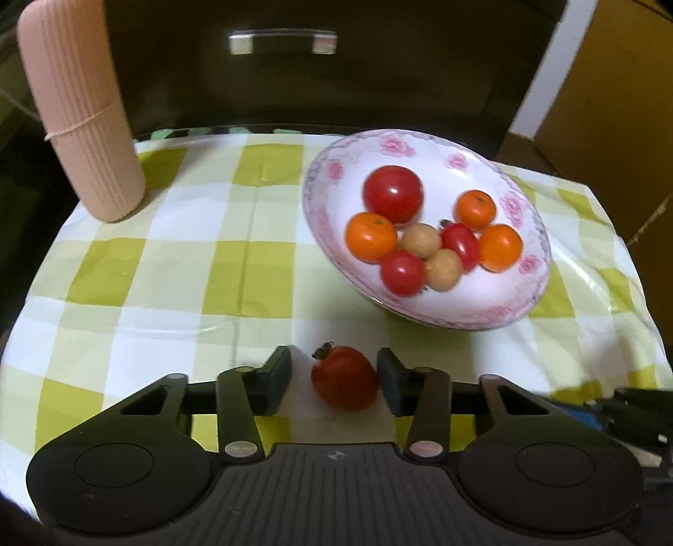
Input: Quick one: depth of the metal handle at column 281, row 43 in metres? Answer in a sentence.
Output: The distance between the lens and the metal handle at column 281, row 43 is 0.209 m.
Input: Quick one: depth of point column 91, row 108 in metres? Answer in a sentence.
Output: Along the camera's viewing axis, point column 91, row 108 is 0.126 m out.
Input: Report the depth value at the flowered white plate at column 463, row 295. Report lengths in metres. Answer in a sentence.
Output: From the lens, the flowered white plate at column 463, row 295 is about 0.198 m away.
Input: Give the depth of the green-and-white checked cloth at column 169, row 253 relative to the camera. Report lengths in metres. Answer in a sentence.
Output: The camera sees the green-and-white checked cloth at column 169, row 253 at a depth of 0.196 m.
Input: Order point column 559, row 70 and the small red tomato at column 343, row 379 by distance to the camera: which is closest? Answer in a sentence.
Output: Looking at point column 559, row 70 and the small red tomato at column 343, row 379, what sits nearer the lens is the small red tomato at column 343, row 379.
Input: Is point column 544, row 408 nearer to the camera than point column 534, row 251, or the other way round? Answer in a sentence.
Output: In the depth comparison of point column 534, row 251 and point column 544, row 408, the closer one is point column 544, row 408.
Input: point column 156, row 268 further than 0.1 m from cam
Output: yes
